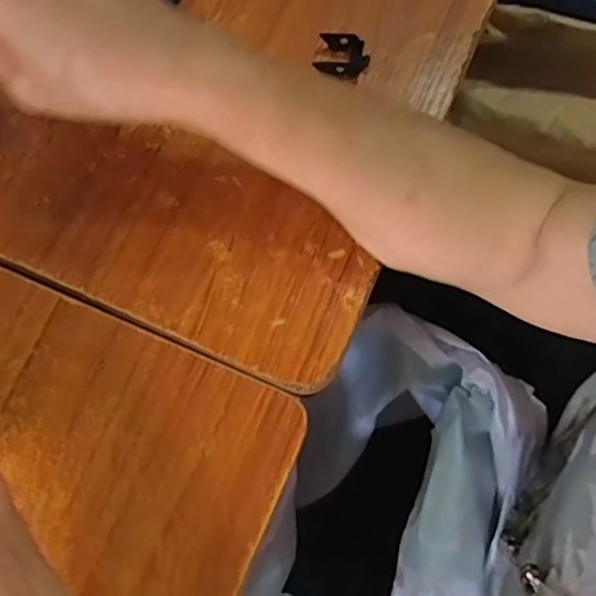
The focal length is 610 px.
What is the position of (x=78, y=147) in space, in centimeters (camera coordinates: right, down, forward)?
(-13.4, -9.2, 37.2)

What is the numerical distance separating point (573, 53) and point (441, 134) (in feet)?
2.053

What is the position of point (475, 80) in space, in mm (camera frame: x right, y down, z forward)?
(255, -312, 879)

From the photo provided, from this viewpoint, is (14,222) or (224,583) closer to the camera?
(224,583)

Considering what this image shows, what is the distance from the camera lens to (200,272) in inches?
13.81

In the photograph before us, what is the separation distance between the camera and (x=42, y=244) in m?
0.357

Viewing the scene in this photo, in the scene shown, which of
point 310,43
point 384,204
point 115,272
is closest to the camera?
point 384,204

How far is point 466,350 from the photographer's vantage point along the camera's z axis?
0.414 metres

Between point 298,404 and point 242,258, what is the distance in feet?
0.292

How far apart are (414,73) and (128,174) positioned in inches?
7.39

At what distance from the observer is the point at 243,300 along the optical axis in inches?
13.62

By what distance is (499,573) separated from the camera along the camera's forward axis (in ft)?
1.228

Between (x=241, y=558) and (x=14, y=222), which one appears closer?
(x=241, y=558)

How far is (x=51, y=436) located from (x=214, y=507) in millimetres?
97

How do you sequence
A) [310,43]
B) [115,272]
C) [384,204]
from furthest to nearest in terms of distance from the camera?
1. [310,43]
2. [115,272]
3. [384,204]

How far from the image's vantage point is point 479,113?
853 mm

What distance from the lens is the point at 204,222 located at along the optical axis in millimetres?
358

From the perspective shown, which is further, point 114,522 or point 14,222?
point 14,222

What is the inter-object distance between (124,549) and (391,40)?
1.107ft

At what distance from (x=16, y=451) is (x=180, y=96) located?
20.7cm

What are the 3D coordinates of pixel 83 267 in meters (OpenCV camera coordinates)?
(-0.123, -0.017, 0.352)

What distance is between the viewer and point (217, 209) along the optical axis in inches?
14.16

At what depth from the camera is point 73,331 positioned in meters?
0.346
